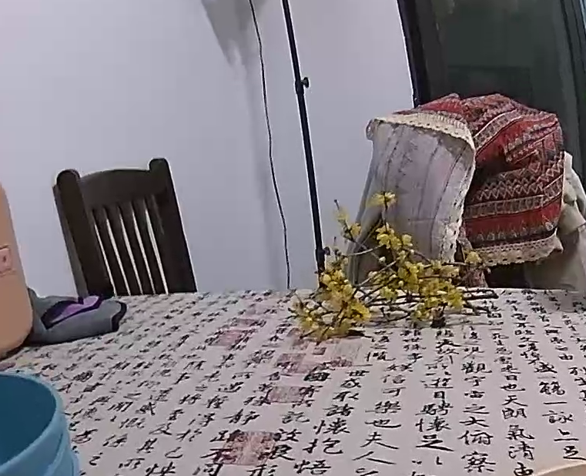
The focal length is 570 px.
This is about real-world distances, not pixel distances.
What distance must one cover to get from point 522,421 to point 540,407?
0.04 meters

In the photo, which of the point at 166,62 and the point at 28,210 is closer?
the point at 28,210

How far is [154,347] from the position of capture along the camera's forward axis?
65.6 cm

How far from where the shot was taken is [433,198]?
1.17 m

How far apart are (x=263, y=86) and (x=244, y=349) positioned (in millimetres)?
1609

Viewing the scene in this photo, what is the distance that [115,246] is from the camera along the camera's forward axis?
120.3cm

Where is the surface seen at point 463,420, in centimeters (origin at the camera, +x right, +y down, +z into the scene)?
(13.5, 13.3, 41.3)

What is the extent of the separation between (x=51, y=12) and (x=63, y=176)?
394 mm

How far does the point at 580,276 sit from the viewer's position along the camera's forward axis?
127.8cm

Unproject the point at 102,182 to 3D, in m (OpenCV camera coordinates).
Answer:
(-0.401, -0.130, 1.190)

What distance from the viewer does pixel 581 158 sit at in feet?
6.76

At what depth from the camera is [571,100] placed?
203.8 cm

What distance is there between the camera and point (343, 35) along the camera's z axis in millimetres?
2040

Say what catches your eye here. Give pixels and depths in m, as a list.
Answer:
- wooden chair (124,231): 1.248 m

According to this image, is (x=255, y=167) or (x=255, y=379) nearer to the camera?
(x=255, y=379)

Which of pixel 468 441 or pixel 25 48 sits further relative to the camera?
pixel 25 48

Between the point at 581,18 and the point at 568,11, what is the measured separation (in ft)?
0.18

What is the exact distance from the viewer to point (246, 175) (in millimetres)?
2086
